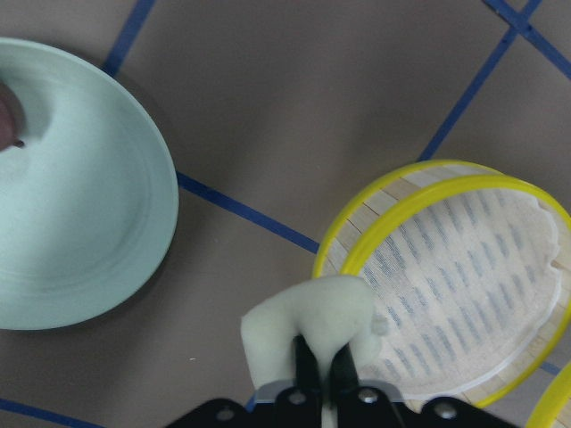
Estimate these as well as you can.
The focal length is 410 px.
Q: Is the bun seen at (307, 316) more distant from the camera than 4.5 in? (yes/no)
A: Yes
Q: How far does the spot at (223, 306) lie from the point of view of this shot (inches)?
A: Its depth is about 13.9 in.
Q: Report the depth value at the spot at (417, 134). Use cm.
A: That's 33.8 cm.
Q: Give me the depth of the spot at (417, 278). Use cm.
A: It's about 32.1 cm away.
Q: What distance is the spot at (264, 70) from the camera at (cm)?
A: Close to 29.8 cm.
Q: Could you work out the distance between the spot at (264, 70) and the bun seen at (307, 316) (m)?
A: That's roughly 0.195 m.
